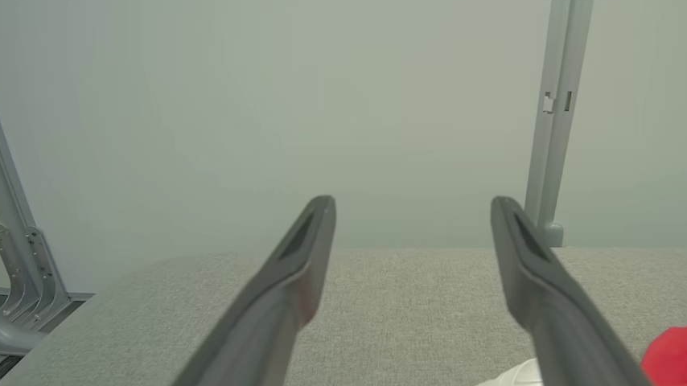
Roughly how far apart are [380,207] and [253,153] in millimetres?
249

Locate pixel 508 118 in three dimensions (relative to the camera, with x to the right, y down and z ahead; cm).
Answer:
(28.2, -12.9, 64.2)

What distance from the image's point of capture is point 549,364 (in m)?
0.069

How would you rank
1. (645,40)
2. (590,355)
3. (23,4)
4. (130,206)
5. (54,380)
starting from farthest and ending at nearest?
(130,206) > (23,4) > (645,40) > (54,380) > (590,355)

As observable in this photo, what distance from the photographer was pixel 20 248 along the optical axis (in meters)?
0.875

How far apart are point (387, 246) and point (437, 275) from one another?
0.370m

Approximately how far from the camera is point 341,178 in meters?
0.725

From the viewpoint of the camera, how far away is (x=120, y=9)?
661 millimetres

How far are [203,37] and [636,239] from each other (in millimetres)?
871

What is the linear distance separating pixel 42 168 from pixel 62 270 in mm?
231

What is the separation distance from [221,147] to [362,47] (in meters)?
0.306

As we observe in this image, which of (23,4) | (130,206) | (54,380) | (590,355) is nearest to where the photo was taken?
(590,355)

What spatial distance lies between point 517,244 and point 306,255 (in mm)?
47

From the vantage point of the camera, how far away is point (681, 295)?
32.5 cm

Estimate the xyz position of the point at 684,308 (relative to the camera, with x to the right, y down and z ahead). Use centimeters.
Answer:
(30.4, 10.4, 30.8)

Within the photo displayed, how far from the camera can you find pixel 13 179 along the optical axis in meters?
0.812

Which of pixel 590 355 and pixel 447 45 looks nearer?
pixel 590 355

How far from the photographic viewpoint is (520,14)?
577 mm

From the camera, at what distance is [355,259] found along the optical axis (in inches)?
17.28

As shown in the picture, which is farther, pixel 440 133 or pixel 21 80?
pixel 21 80

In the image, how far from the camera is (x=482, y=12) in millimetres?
585

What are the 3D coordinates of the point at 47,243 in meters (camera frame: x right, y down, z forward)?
(-0.596, 0.102, 0.870)

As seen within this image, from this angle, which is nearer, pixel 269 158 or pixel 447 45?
pixel 447 45
